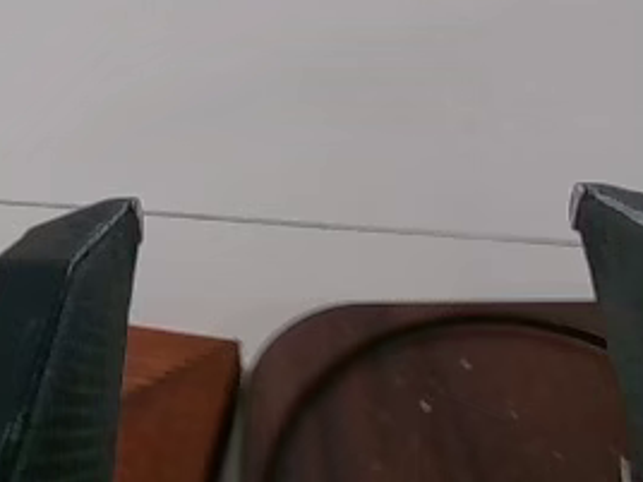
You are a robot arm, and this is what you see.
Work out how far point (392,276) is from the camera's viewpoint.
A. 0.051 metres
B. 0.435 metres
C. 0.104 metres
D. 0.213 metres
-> D
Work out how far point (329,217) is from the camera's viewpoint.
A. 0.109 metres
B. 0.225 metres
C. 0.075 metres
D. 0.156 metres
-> B
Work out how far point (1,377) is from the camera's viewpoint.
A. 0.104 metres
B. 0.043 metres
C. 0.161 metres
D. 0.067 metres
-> D
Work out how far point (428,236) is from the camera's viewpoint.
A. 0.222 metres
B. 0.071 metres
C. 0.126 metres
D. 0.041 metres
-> A
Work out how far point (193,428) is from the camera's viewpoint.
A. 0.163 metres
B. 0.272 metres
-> A
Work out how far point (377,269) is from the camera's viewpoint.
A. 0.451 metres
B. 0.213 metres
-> B
